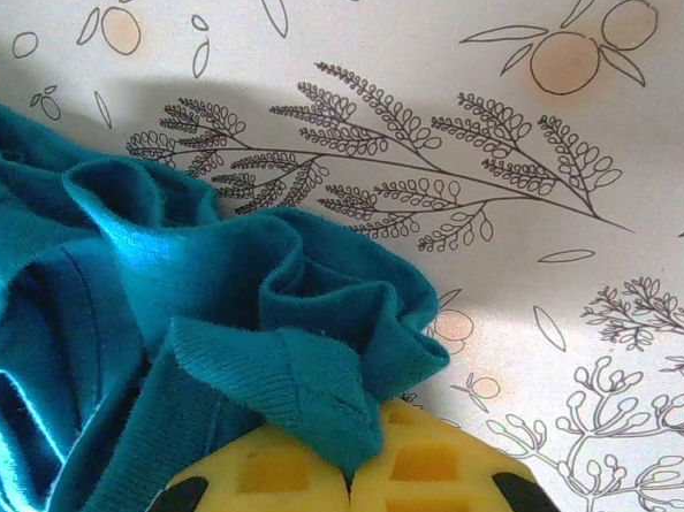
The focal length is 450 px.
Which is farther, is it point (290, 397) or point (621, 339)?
point (621, 339)

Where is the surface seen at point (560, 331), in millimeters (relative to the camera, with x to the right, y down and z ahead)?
(50, 17, 103)

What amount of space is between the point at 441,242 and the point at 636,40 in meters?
0.05

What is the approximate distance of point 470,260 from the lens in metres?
0.10

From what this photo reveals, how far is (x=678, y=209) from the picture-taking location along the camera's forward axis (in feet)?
0.28

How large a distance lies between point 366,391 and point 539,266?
4.6 cm

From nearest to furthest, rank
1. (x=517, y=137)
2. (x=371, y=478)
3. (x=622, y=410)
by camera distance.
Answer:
(x=371, y=478), (x=517, y=137), (x=622, y=410)

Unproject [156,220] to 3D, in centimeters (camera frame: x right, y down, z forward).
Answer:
(-3.9, -0.8, 9.4)

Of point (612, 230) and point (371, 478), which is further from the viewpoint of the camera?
point (612, 230)

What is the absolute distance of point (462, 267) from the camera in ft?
0.33

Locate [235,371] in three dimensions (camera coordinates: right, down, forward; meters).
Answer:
(-0.017, 0.018, 0.072)

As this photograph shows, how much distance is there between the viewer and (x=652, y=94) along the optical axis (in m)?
0.08

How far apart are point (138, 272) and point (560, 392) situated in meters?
0.10

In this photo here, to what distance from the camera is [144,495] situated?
0.09m

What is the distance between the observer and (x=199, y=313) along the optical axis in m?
0.09

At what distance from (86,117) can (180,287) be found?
0.05 metres

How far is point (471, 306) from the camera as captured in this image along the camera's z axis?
0.10 metres

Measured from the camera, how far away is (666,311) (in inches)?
3.75

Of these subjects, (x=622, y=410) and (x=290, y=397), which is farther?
(x=622, y=410)

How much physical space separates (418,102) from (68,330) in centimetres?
9.5

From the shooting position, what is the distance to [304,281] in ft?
0.33

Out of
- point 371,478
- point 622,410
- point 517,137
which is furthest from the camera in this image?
point 622,410

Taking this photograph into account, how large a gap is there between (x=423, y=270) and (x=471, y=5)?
54mm
